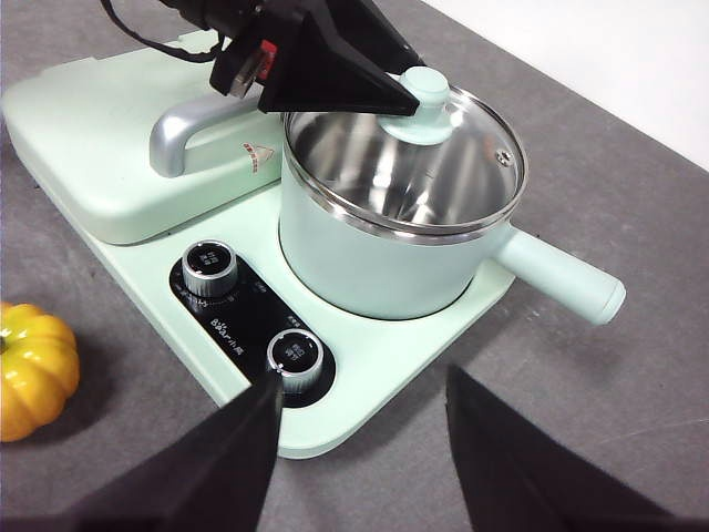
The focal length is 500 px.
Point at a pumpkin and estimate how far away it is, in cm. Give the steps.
Location: (34, 370)
Opposite edges: (39, 309), (39, 427)
Span in the image = 427 − 309 = 118 px
Real span ≈ 7.0 cm
Distance = focal length × real span / span in the image = 500 × 7.0 / 118 = 29.7 cm
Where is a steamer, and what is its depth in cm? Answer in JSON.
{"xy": [377, 255], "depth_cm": 28.5}
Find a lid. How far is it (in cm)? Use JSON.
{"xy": [471, 139], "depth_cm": 33.8}
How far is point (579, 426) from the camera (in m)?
0.378
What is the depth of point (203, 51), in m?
0.436
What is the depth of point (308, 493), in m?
0.314
